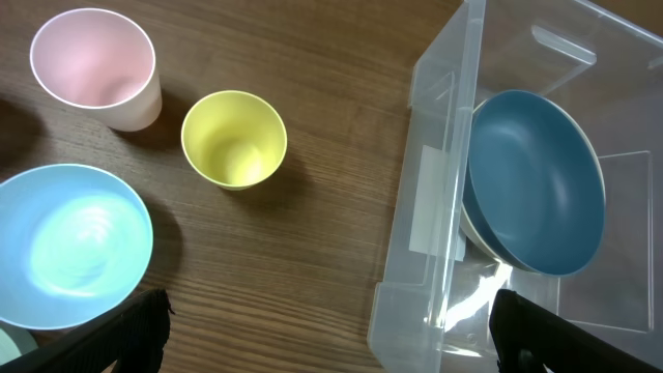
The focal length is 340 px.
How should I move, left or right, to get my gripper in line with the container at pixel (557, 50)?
Right
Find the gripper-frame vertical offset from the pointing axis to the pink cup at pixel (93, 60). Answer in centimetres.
4.5 cm up
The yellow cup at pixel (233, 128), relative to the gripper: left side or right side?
Left
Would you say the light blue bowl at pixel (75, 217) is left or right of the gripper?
Left
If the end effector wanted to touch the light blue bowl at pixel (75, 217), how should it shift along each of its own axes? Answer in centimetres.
21.9 cm left, 7.5 cm down, 17.2 cm forward
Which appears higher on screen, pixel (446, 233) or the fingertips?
Pixel (446, 233)
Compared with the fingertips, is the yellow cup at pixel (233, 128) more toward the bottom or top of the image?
Top
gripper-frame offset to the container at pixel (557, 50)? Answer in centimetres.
20.8 cm right, 5.1 cm up, 26.2 cm forward
